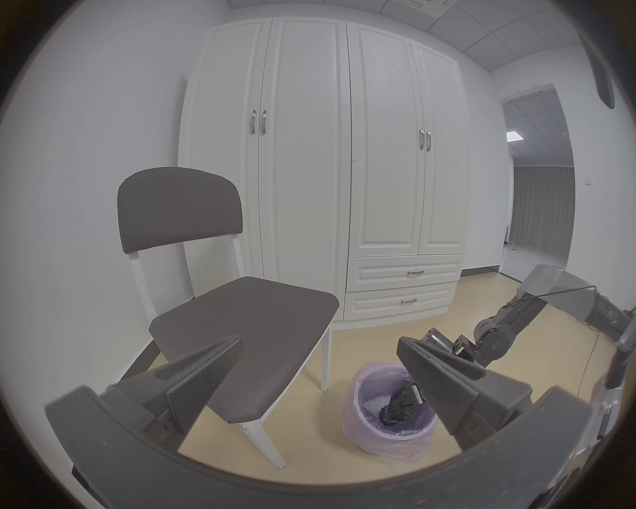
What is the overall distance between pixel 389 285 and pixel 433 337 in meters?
0.638

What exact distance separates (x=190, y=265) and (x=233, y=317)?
579 millimetres

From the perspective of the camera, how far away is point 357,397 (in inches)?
13.74

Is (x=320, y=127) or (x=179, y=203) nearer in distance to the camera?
(x=179, y=203)

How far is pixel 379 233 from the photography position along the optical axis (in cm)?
79.5

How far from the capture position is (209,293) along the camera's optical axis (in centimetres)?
45.3

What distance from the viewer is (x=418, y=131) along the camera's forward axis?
66.6cm

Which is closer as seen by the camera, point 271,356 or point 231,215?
point 271,356

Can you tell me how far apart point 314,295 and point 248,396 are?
1.018 ft

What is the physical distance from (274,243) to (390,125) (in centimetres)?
77.9

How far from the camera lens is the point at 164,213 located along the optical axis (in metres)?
0.330

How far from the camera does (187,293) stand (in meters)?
0.955

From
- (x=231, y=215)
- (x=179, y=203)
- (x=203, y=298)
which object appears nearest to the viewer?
(x=179, y=203)

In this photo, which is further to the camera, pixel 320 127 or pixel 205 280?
pixel 205 280

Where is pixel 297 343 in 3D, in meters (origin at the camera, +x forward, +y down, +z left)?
(0.295, 0.162, 0.037)

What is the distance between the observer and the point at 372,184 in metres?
0.726

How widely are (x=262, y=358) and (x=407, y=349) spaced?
0.256 meters

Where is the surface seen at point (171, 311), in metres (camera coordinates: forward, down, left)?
(0.344, 0.144, 0.375)

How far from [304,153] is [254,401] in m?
0.789

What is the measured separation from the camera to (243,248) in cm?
74.3

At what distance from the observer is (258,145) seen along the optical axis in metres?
0.626

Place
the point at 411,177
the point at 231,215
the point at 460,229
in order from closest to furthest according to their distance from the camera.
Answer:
1. the point at 231,215
2. the point at 411,177
3. the point at 460,229

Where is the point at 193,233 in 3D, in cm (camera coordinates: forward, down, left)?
(41.7, -6.2, 34.9)
